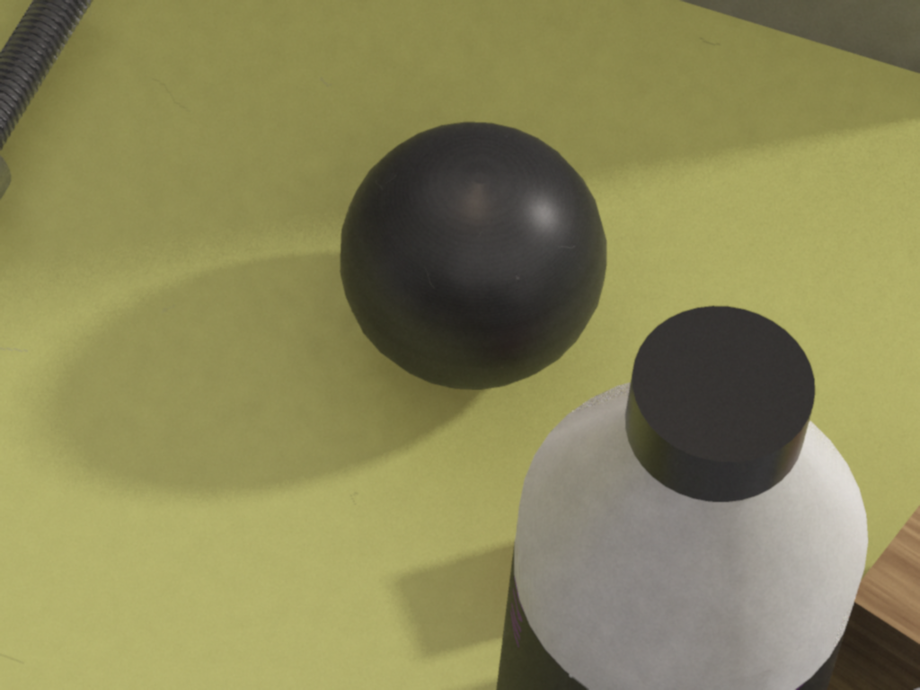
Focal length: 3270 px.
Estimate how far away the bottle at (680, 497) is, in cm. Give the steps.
Real size ≈ 5.9 cm
Edge pixels: (521, 497), (861, 497)
Size in the image = 861 - 521 = 340 px
Distance from the camera = focal length · real size / size in the image = 3270 · 5.9 / 340 = 56.7 cm
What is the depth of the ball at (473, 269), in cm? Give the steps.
Real size ≈ 5.6 cm
Edge pixels: (473, 122), (473, 389)
Size in the image = 389 - 122 = 267 px
Distance from the camera = focal length · real size / size in the image = 3270 · 5.6 / 267 = 68.6 cm
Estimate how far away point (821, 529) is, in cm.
55.5
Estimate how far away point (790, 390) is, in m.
0.532
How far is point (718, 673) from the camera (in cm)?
55.5
